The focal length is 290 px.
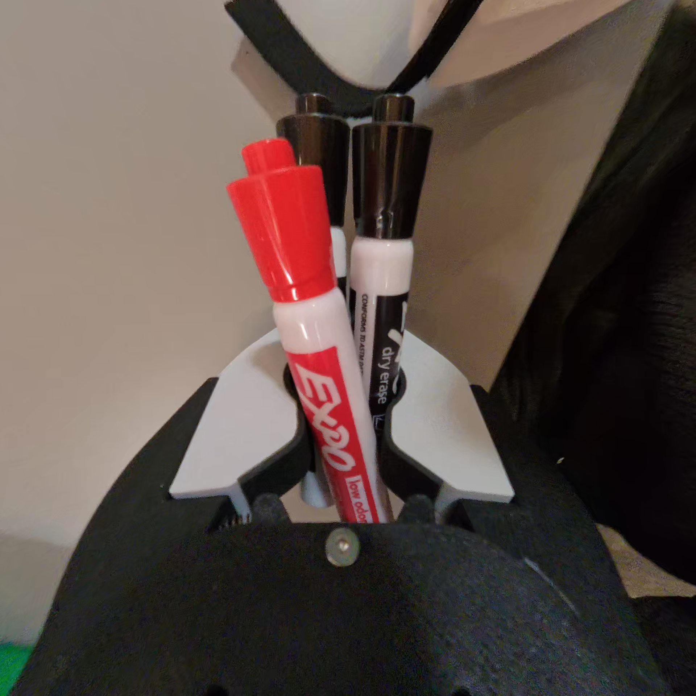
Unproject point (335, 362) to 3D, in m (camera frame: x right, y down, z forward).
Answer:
(-0.003, 0.003, 0.068)

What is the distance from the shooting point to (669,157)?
202mm

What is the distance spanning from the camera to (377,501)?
0.090 metres

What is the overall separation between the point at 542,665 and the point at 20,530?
25.5 centimetres

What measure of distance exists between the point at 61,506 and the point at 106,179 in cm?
17.7

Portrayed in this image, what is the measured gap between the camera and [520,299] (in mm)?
164

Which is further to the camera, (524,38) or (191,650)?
(524,38)

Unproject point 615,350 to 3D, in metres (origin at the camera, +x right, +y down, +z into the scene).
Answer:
(0.192, 0.002, 0.210)

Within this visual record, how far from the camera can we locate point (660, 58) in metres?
0.192

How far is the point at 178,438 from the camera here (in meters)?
0.074

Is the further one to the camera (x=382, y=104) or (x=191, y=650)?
(x=382, y=104)

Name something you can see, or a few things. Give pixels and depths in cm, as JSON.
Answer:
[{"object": "black strap", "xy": [286, 64], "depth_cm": 12.1}, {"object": "red-capped marker", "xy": [286, 233], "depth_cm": 5.5}]

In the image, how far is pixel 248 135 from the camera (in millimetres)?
127

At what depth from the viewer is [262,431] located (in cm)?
7.6

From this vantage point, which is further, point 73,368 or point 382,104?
point 73,368

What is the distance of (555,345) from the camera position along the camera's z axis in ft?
0.779

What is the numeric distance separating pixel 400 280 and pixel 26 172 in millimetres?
162

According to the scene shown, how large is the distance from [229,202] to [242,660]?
0.149 m
